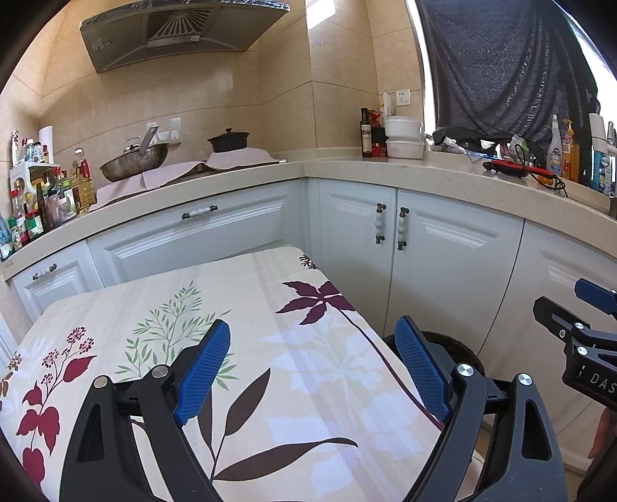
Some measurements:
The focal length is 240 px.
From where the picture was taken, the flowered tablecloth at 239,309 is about 13.4 inches away.
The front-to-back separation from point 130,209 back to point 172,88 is 12.3 inches.
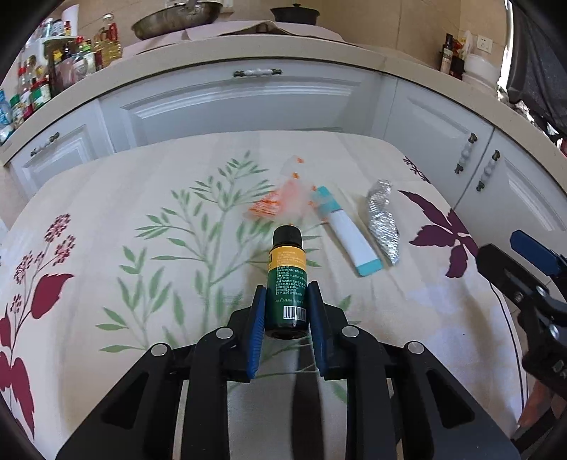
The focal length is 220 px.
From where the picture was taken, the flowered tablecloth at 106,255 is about 5.6 inches away.
